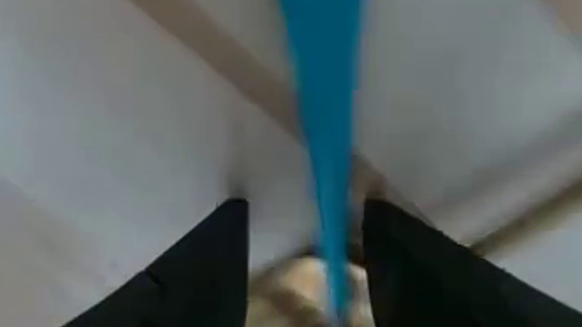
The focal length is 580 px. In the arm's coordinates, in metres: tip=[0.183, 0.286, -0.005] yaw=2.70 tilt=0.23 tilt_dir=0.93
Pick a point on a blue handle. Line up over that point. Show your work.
Blue handle: at (334, 269)
Where the gripper would land: (312, 225)
Gap right in the image ≈ 0.006 m
Gap up in the image ≈ -0.010 m
Image right, in the arm's axes = (cos(yaw), sin(yaw)) = (cos(2.70), sin(2.70)) = (-0.904, 0.427)
Image up, in the arm's axes = (-sin(yaw), cos(yaw)) = (-0.427, -0.904)
Move = gap right × image right + gap up × image up = 0.006 × (-0.904, 0.427) + (-0.010) × (-0.427, -0.904) = (-0.001, 0.012) m
New position = tip + move = (0.183, 0.286) + (-0.001, 0.012) = (0.182, 0.298) m
Distance to move = √((-0.001)² + 0.012²) = 0.012 m
Already lined up (within 0.02 m)? 0.012 < 0.02, so yes
